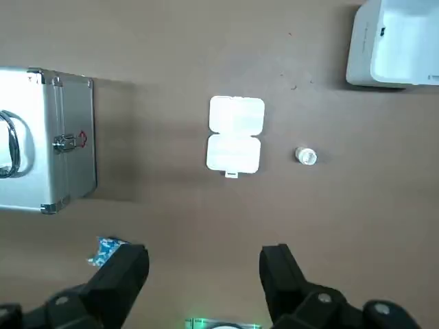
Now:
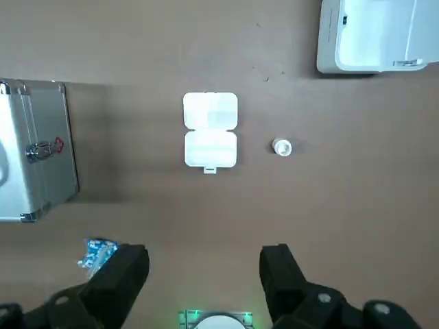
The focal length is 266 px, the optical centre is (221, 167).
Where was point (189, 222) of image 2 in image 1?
[205, 227]
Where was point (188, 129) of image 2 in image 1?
[213, 132]
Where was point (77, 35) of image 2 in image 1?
[110, 33]
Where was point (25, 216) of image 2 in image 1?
[45, 207]
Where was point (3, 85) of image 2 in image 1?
[39, 74]
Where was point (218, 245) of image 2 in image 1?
[232, 253]
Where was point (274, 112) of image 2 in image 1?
[300, 120]
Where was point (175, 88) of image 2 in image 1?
[203, 91]
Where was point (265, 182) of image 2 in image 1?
[285, 191]
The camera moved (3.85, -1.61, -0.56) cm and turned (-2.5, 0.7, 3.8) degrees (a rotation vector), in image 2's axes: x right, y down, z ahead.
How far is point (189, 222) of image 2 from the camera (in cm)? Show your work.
Same point in image 1: (205, 227)
Lens distortion: small
Corrected for the turn = (205, 227) rotated by (2.5, -0.7, -3.8) degrees = (205, 216)
Shift in x = 205 - 189 = 16 px
Pixels from centre = 205 - 221 = -16 px
Depth = (focal length * move right - pixels from centre * move ahead) / shift = (266 * 3.85 - (-16) * (-0.56)) / 16 = (1024.1 - 8.96) / 16 = 1015.14 / 16 = 63.4 cm
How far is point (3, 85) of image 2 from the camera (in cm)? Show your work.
Same point in image 1: (39, 74)
Lens distortion: small
Corrected for the turn = (39, 74) rotated by (2.5, -0.7, -3.8) degrees = (25, 73)
Shift in x = 25 - 3 = 22 px
Pixels from centre = 25 - 221 = -196 px
Depth = (focal length * move right - pixels from centre * move ahead) / shift = (266 * 3.85 - (-196) * (-0.56)) / 22 = (1024.1 - 109.76) / 22 = 914.34 / 22 = 41.6 cm
